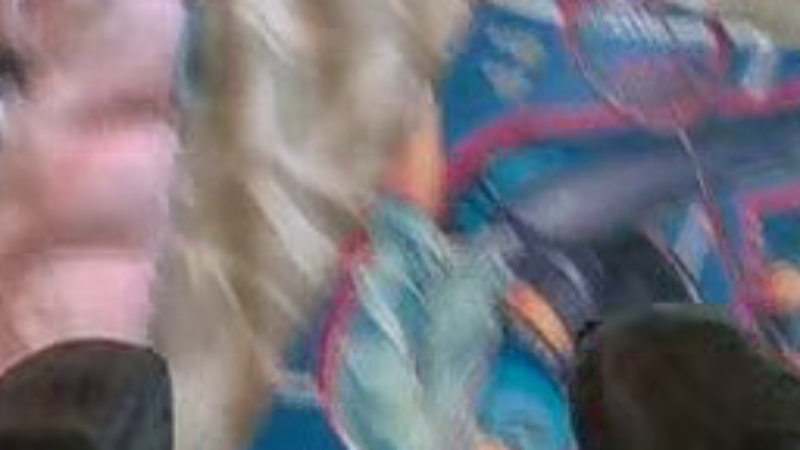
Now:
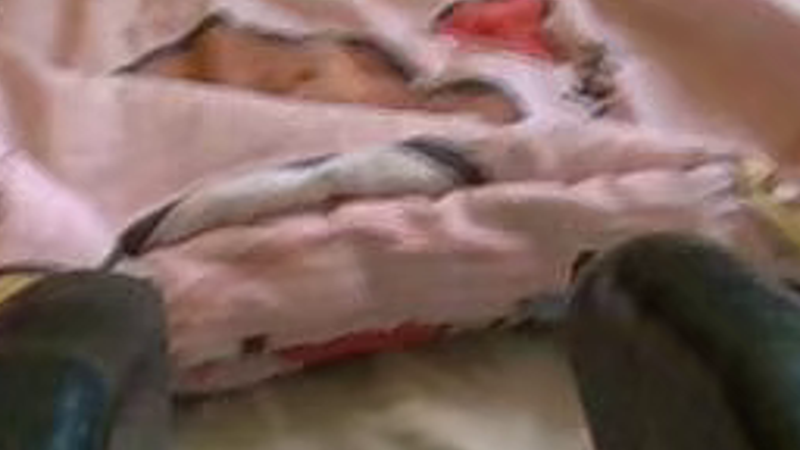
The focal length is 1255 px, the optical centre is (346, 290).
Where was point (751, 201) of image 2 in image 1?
out of view
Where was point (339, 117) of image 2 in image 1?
out of view
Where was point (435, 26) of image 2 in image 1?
out of view
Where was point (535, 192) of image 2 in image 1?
out of view
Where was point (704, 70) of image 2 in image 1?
out of view
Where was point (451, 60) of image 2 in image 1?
out of view
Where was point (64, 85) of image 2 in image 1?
out of view
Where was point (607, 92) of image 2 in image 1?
out of view
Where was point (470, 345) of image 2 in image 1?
out of view
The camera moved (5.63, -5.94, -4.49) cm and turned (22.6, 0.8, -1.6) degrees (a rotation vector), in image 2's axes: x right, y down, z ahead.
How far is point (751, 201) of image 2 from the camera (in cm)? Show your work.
Same point in image 1: out of view, so can't triangulate
Estimated depth ≈ 47.0 cm
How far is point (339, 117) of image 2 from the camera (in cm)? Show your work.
Same point in image 1: out of view, so can't triangulate
Estimated depth ≈ 50.0 cm
